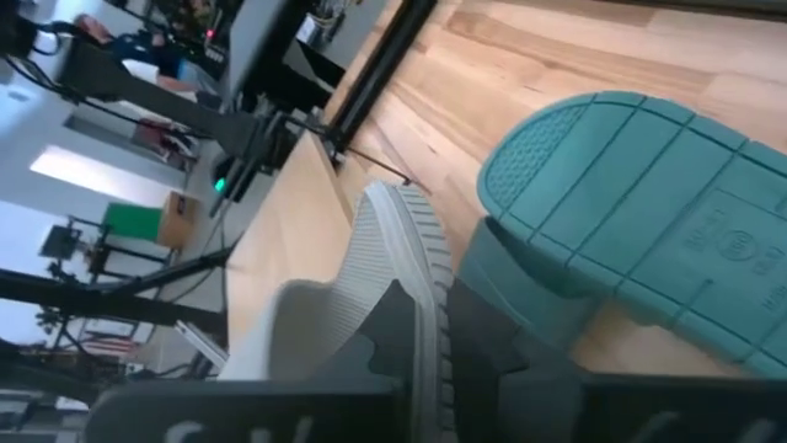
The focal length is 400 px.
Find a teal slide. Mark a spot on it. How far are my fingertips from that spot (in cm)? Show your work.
Where the fingertips would meet: pixel (428, 292), depth ≈ 10.9 cm
Teal slide: pixel (632, 195), depth ≈ 20.3 cm
Forward = object depth - fingertip depth = 20.3 - 10.9 = 9.4 cm
Right of the fingertips ≈ 11.4 cm
Down from the fingertips ≈ -3.3 cm
Distance = √(forward² + right² + down²) = √(9.4² + 11.4² + (-3.3)²) = 15.1 cm
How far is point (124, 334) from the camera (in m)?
5.490
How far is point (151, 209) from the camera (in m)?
5.606
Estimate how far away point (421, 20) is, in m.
0.615
